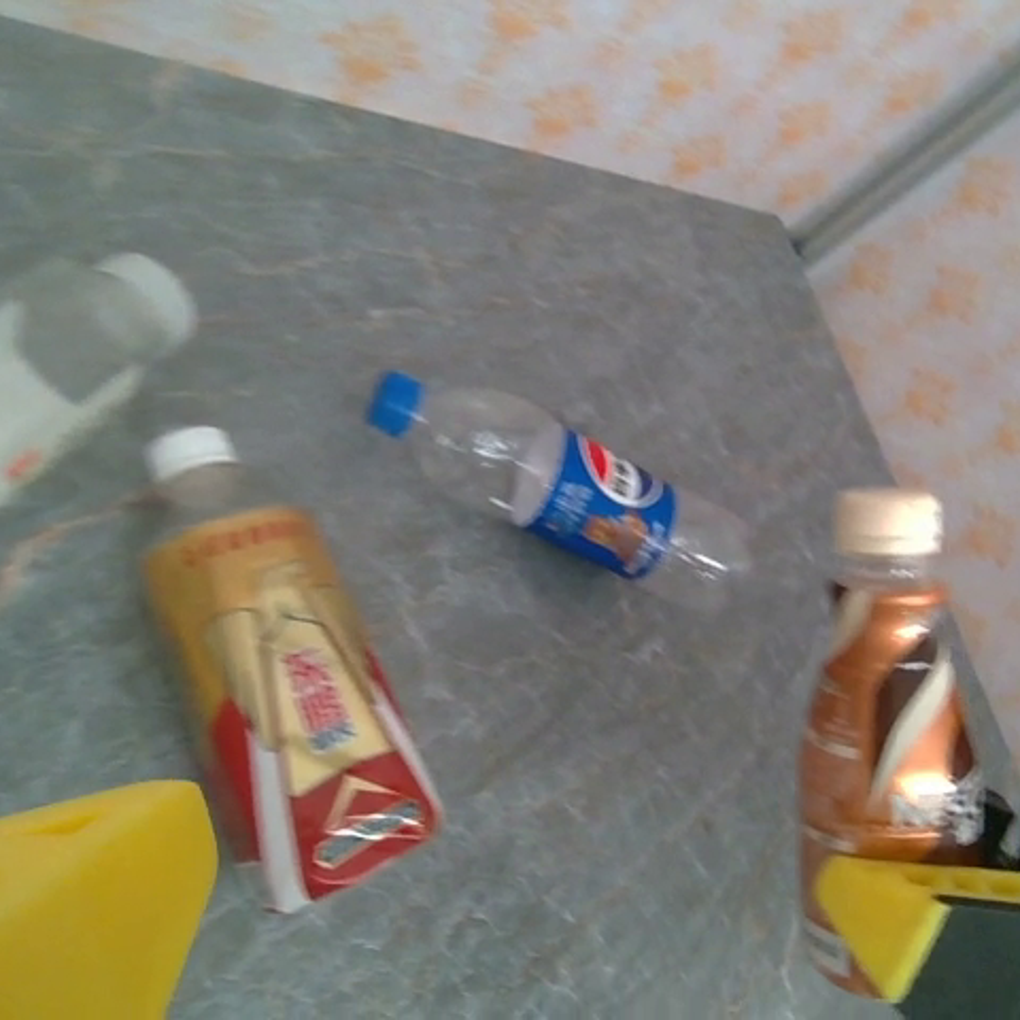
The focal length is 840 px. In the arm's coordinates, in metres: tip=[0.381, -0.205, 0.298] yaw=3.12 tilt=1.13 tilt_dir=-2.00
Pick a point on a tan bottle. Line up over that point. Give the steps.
Tan bottle: pixel (891, 787)
Going straight down, the gripper lands at: (108, 944)
Error right in the picture ~ 0.170 m
Error up in the picture ~ 0.040 m
Picture right, in the arm's axes = (cos(yaw), sin(yaw)) = (cos(3.12), sin(3.12)) = (-1.000, 0.022)
Picture up, in the arm's axes = (-sin(yaw), cos(yaw)) = (-0.022, -1.000)
Move = error right * picture right + error up * picture up = 0.170 * (-1.000, 0.022) + 0.040 * (-0.022, -1.000) = (-0.171, -0.036) m
Target = tip + move = (0.381, -0.205) + (-0.171, -0.036) = (0.210, -0.241) m
Distance to move = sqrt((-0.171)**2 + (-0.036)**2) = 0.175 m
Lined up already (within 0.02 m)? 0.175 >= 0.02, so no
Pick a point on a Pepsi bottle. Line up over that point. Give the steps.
Pepsi bottle: pixel (494, 451)
Going straight down, the gripper lands at: (108, 944)
Error right in the picture ~ 0.105 m
Error up in the picture ~ 0.221 m
Picture right, in the arm's axes = (cos(yaw), sin(yaw)) = (cos(3.12), sin(3.12)) = (-1.000, 0.022)
Picture up, in the arm's axes = (-sin(yaw), cos(yaw)) = (-0.022, -1.000)
Move = error right * picture right + error up * picture up = 0.105 * (-1.000, 0.022) + 0.221 * (-0.022, -1.000) = (-0.110, -0.219) m
Target = tip + move = (0.381, -0.205) + (-0.110, -0.219) = (0.271, -0.424) m
Distance to move = sqrt((-0.110)**2 + (-0.219)**2) = 0.245 m
Lined up already (within 0.02 m)? 0.245 >= 0.02, so no
